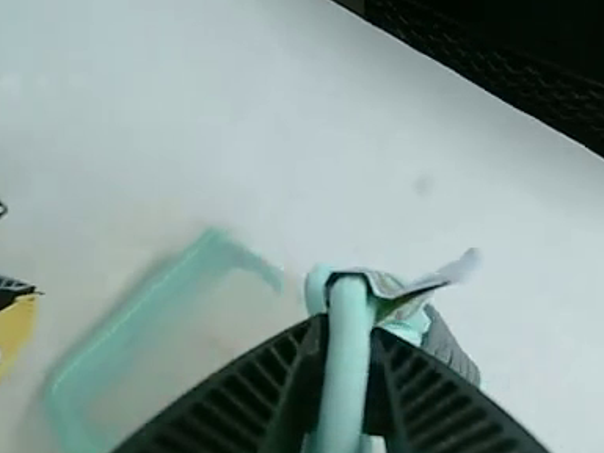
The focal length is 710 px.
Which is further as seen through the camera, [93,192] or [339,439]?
[93,192]

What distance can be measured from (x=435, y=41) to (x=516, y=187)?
26.4 centimetres

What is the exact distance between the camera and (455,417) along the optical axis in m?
0.103

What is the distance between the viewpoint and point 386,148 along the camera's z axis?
0.467 meters

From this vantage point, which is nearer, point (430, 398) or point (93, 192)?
point (430, 398)

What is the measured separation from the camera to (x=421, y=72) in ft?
1.650

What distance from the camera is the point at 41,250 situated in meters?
0.401

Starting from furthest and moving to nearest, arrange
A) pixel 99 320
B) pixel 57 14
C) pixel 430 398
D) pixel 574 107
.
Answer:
pixel 574 107, pixel 57 14, pixel 99 320, pixel 430 398

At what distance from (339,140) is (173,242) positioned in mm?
128

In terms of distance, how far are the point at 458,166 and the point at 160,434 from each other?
0.394m

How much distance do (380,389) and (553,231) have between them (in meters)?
0.369

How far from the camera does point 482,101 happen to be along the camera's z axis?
499 mm

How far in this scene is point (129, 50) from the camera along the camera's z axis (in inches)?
18.69

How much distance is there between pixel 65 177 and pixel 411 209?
207 millimetres

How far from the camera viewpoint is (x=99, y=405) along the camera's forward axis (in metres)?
0.365

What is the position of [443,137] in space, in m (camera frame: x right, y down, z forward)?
(0.097, -0.062, 0.478)

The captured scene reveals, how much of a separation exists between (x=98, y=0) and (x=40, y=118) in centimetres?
10.2

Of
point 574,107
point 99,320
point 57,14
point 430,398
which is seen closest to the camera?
point 430,398

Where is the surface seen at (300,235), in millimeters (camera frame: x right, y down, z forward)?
(-1, 6, 427)

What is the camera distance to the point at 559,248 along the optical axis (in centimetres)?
44.9

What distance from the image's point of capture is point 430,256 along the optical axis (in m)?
0.433

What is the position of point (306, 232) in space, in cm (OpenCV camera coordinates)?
(0.3, 0.4, 42.8)

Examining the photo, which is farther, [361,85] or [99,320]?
[361,85]
